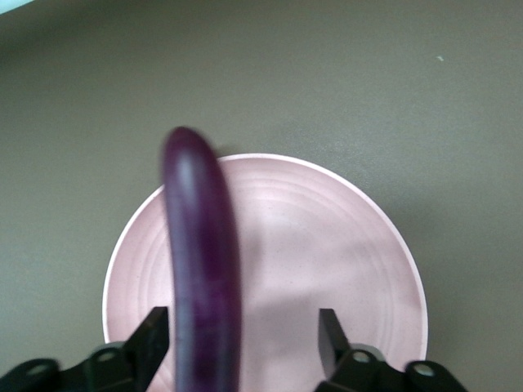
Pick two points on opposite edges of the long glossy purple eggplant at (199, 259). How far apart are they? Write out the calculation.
Actual size ≈ 3.6 cm
Endpoints: (172, 261), (238, 257)
Size in the image = √((238 − 172)² + (261 − 257)²) = 66 px
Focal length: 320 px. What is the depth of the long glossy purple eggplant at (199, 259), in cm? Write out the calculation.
Depth = focal length × actual size / size in the image = 320 × 3.6 / 66 = 17.5 cm
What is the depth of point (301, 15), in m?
0.22
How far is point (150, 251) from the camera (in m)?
0.21
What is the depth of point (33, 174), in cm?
24.3
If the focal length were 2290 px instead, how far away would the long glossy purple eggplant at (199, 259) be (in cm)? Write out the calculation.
Depth = focal length × actual size / size in the image = 2290 × 3.6 / 66 = 124.9 cm
